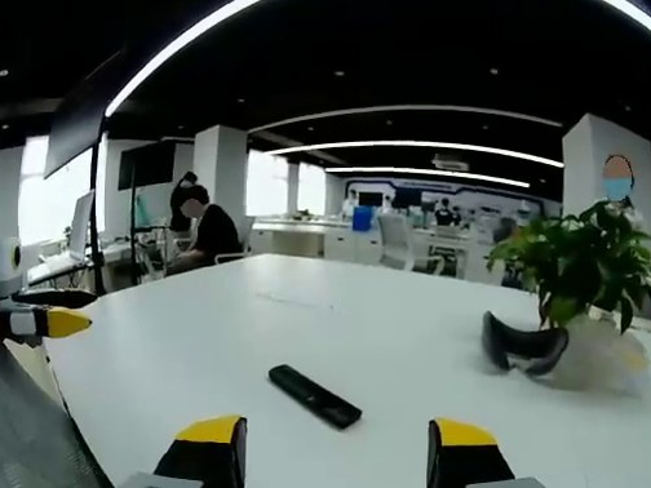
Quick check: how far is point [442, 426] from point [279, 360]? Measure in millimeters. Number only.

371

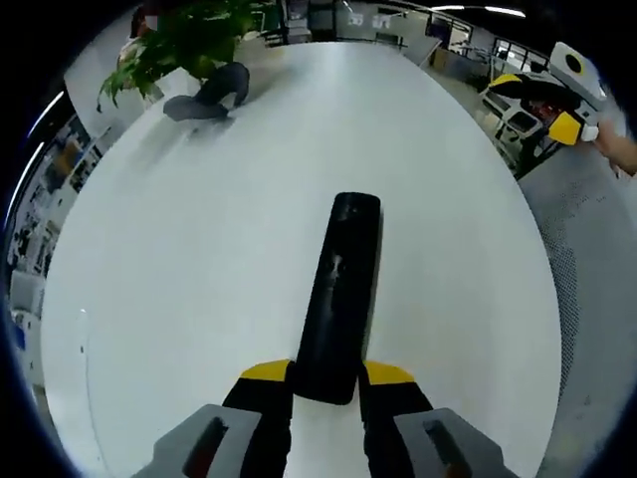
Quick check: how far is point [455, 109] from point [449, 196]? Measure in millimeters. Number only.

284

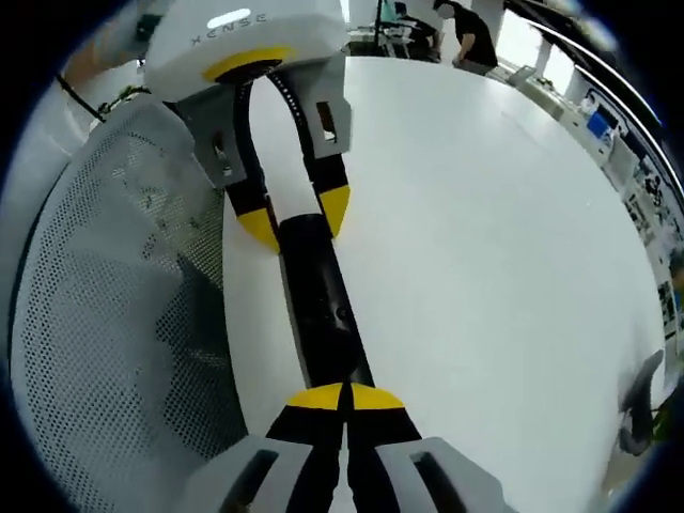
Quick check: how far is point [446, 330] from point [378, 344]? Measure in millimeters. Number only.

51

